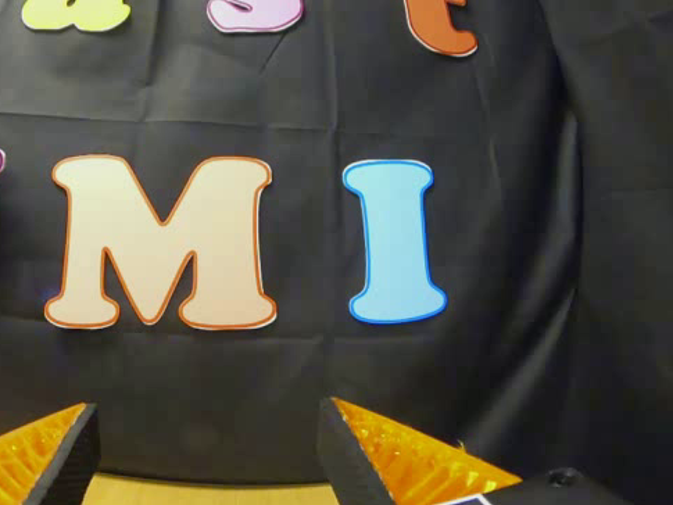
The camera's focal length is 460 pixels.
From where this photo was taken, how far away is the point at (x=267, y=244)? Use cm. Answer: Estimated at 72.2cm.
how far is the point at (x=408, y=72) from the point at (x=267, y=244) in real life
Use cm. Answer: Roughly 49.0cm in a straight line.
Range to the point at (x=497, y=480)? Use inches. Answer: 4.1in, roughly.
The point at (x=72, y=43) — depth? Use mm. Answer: The depth is 631mm.
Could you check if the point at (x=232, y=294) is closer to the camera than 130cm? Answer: yes
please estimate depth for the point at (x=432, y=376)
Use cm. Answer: About 79.2cm from the camera.
